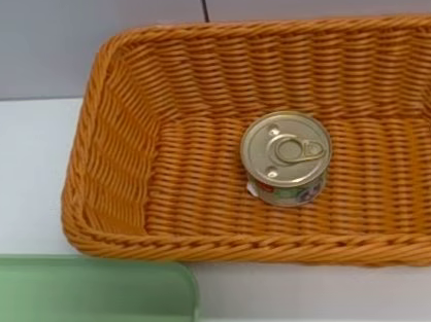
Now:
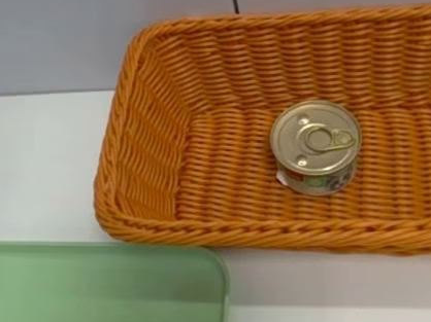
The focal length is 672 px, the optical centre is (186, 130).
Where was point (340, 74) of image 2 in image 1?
[311, 84]
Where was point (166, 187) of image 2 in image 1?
[135, 198]
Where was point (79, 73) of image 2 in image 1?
[47, 79]
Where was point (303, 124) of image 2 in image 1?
[273, 135]
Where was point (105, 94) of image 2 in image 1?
[73, 102]
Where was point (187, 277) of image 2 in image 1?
[156, 290]
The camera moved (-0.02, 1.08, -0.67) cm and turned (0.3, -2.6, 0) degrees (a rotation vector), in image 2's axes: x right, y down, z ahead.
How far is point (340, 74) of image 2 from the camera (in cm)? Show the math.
Match in image 1: (311, 84)
Lens distortion: small
Without the rotation = (311, 84) rotated by (-0.3, 2.6, 0) degrees = (343, 87)
Disparity in y = 87 - 74 = 13 px
Pixels from centre = 87 - 130 = -43 px
Depth = (focal length · move down - pixels from centre · move ahead) / disparity = (672 · 1.08 - (-43) · (-0.67)) / 13 = (725.76 - 28.81) / 13 = 696.95 / 13 = 53.6 cm
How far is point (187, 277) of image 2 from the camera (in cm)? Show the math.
Match in image 1: (156, 290)
Lens distortion: small
Without the rotation = (156, 290) rotated by (-0.3, 2.6, 0) degrees = (186, 294)
Disparity in y = 294 - 277 = 17 px
Pixels from centre = 294 - 130 = 164 px
Depth = (focal length · move down - pixels from centre · move ahead) / disparity = (672 · 1.08 - 164 · (-0.67)) / 17 = (725.76 - (-109.88)) / 17 = 835.64 / 17 = 49.2 cm
